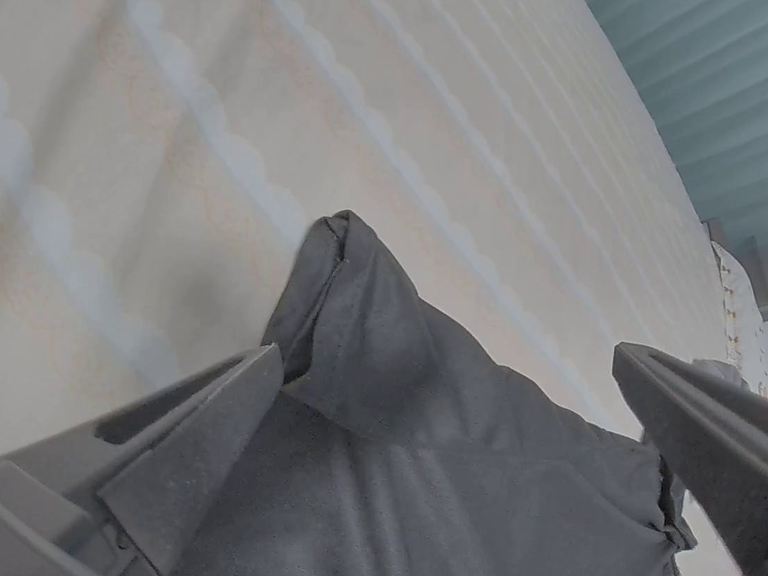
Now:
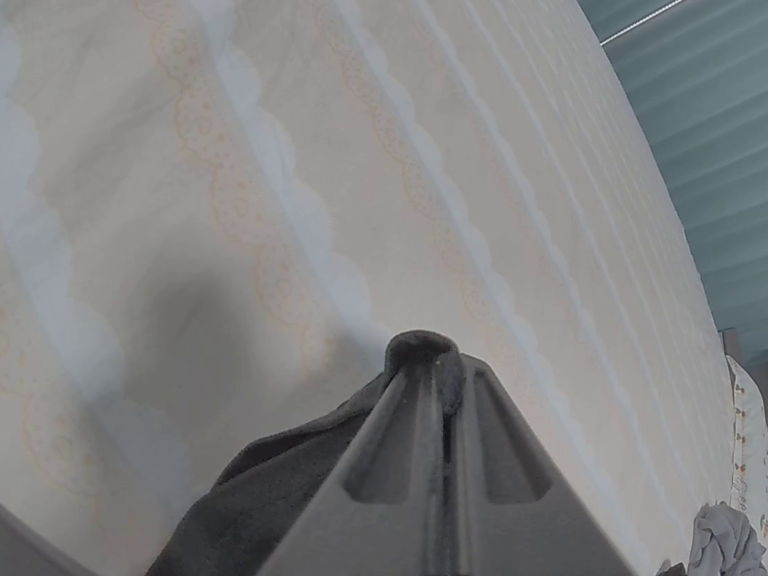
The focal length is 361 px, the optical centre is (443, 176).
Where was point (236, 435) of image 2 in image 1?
[329, 206]
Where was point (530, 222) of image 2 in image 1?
[495, 98]
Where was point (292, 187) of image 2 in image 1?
[335, 70]
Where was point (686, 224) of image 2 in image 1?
[658, 123]
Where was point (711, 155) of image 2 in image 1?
[674, 56]
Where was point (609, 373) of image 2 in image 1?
[576, 216]
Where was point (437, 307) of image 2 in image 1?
[434, 144]
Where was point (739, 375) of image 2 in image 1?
[724, 257]
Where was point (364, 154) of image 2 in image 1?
[373, 51]
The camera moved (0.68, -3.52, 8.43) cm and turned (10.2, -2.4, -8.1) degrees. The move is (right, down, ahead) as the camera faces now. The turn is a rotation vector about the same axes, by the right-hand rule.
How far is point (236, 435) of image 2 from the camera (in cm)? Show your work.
In image 1: (329, 206)
Lens distortion: too large to triangulate
Depth by eye ≈ 7.7 cm
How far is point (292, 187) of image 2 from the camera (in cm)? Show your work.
In image 1: (335, 70)
Lens distortion: small
Without the rotation = (335, 70) rotated by (-10.2, 2.4, 8.1) degrees = (366, 125)
Parallax in x = 366 - 292 = 74 px
Pixels from centre = 366 - 443 = -77 px
Depth = (focal length · move right - pixels from centre · move ahead) / parallax = (361 · 0.68 - (-77) · 8.43) / 74 = (245.48 - (-649.11)) / 74 = 894.59 / 74 = 12.1 cm
